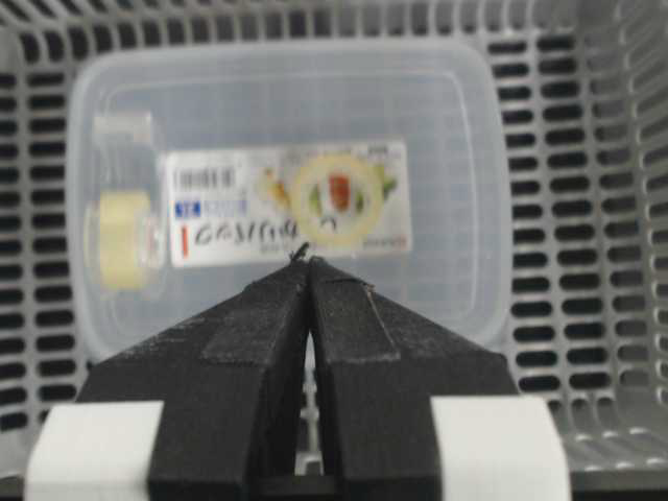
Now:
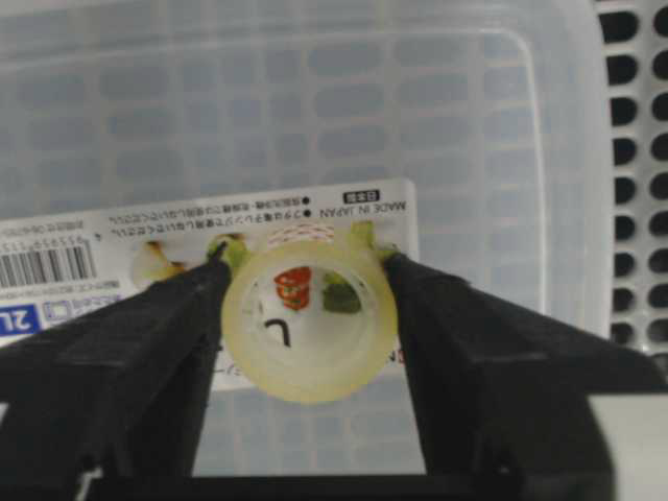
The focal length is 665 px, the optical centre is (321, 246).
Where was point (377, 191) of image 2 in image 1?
[386, 148]
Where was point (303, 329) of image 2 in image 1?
[343, 223]
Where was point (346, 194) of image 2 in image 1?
[370, 149]
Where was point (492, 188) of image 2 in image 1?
[443, 149]
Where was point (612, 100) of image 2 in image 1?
[501, 112]
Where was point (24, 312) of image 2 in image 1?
[193, 206]
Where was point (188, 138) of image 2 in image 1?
[292, 118]
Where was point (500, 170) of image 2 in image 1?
[447, 141]
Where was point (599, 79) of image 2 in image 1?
[493, 99]
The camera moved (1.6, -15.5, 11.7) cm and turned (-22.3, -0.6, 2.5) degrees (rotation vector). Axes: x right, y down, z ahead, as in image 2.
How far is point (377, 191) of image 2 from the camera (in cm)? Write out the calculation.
In image 1: (386, 148)
Lens distortion: small
Corrected for the turn = (386, 148) rotated by (22.3, 0.6, -2.5) degrees = (392, -152)
Disparity in y = -152 - 191 = -343 px
Pixels from centre = -152 - 246 = -398 px
Depth = (focal length · move down - pixels from centre · move ahead) / disparity = (665 · (-15.5) - (-398) · 11.7) / (-343) = (-10307.5 - (-4656.6)) / (-343) = -5650.9 / (-343) = 16.5 cm
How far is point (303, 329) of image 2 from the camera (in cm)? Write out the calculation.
In image 1: (343, 223)
Lens distortion: small
Corrected for the turn = (343, 223) rotated by (22.3, 0.6, -2.5) degrees = (345, -55)
Disparity in y = -55 - 329 = -384 px
Pixels from centre = -55 - 246 = -301 px
Depth = (focal length · move down - pixels from centre · move ahead) / disparity = (665 · (-15.5) - (-301) · 11.7) / (-384) = (-10307.5 - (-3521.7)) / (-384) = -6785.8 / (-384) = 17.7 cm
